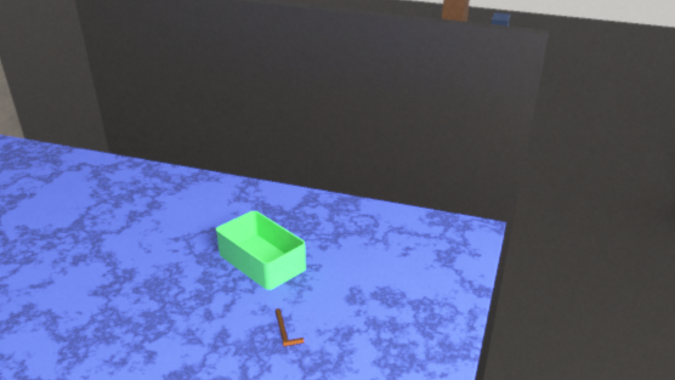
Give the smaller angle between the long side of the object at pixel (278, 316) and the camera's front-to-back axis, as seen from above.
14°
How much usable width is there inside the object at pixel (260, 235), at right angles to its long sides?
2.4 in
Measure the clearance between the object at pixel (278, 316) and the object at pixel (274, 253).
1.7 in
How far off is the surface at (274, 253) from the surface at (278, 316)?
5.0 in
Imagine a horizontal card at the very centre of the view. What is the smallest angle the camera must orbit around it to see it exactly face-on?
59°
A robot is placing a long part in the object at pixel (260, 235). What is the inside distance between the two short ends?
4.0 in
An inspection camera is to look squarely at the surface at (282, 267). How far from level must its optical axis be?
0°
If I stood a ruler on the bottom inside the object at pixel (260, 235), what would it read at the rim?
1.5 in
